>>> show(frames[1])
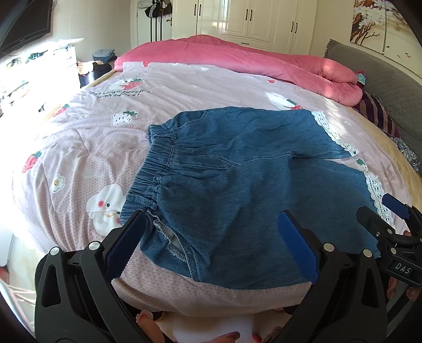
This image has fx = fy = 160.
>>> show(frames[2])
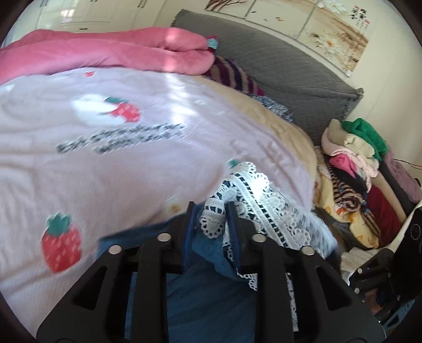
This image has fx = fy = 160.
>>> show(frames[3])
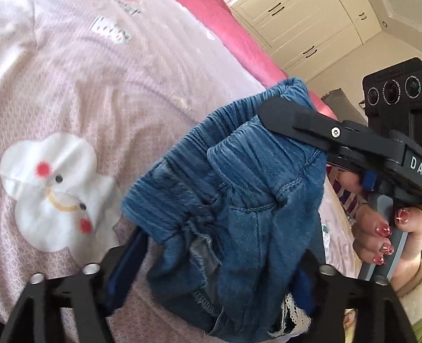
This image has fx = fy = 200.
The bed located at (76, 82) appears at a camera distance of 13.6 centimeters.
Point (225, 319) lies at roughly 11.1 centimeters from the camera.
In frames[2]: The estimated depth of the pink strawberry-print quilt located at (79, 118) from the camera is 21.3 centimeters.
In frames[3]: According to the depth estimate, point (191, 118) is 26.2 centimeters from the camera.
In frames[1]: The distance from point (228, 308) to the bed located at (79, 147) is 37.2 centimeters.
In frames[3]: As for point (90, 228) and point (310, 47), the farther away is point (310, 47).
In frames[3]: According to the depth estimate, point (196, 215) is 11.1 centimeters from the camera.
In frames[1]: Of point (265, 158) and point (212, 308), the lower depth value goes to point (212, 308).
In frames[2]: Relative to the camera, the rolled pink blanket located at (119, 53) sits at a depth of 41.3 centimeters.
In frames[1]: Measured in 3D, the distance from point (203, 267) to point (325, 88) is 100.8 centimeters.
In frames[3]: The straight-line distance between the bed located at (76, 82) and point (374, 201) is 26.8 centimeters.
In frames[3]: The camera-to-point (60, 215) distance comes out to 9.5 centimeters.
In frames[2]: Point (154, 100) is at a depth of 36.6 centimeters.
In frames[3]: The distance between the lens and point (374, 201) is 12.6 centimeters.
